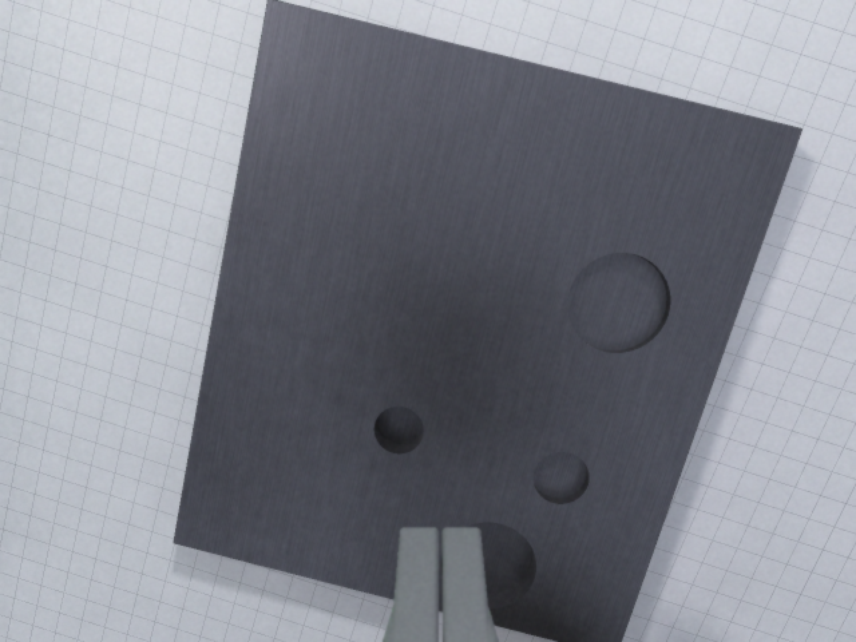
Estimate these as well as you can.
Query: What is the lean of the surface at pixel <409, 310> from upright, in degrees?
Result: 90 deg
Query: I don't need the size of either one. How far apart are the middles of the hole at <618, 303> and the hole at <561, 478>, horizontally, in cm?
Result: 6.4cm
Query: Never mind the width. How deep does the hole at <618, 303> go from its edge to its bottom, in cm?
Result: 0.4cm
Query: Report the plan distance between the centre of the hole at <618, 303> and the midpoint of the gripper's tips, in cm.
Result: 7.2cm
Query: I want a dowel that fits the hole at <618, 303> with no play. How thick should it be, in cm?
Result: 3.3cm
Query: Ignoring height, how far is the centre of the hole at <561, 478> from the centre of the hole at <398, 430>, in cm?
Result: 5.9cm
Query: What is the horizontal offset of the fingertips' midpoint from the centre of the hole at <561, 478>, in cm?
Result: 4.4cm
